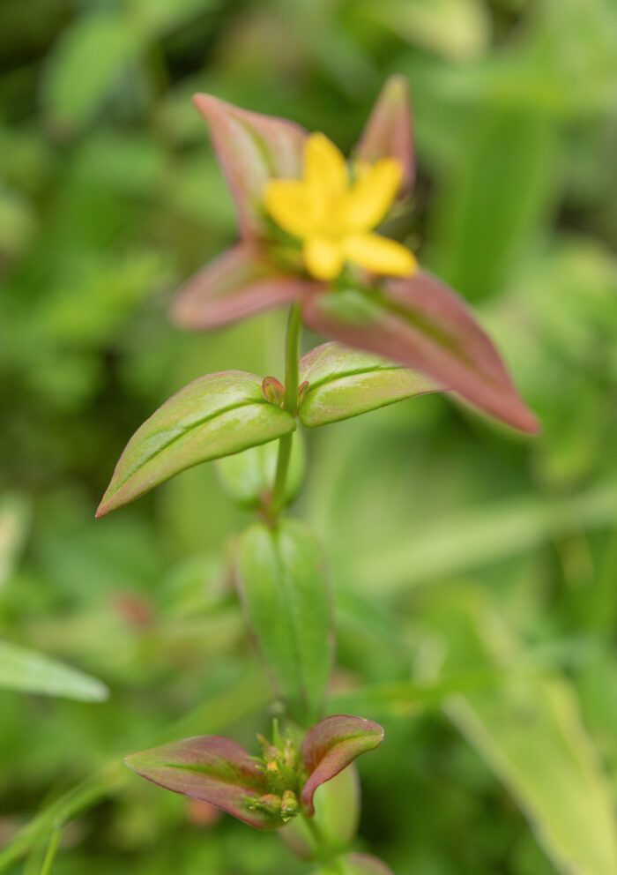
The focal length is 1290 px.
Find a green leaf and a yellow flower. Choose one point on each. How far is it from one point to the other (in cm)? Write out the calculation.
Green leaf: at (288, 611), depth ~ 20.3 cm
Yellow flower: at (339, 213), depth ~ 17.4 cm
Offset across the image ~ 5.8 cm
Depth offset = 20.3 - 17.4 = 2.9 cm
Distance = sqrt(offset across the image**2 + depth offset**2) = sqrt(5.8**2 + 2.9**2) = 6.5 cm
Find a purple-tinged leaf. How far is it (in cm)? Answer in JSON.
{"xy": [425, 340], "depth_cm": 17.5}
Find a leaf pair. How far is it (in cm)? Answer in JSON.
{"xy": [252, 415], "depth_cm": 18.3}
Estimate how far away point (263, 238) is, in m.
0.185
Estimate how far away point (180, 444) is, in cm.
17.7
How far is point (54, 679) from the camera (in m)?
0.222
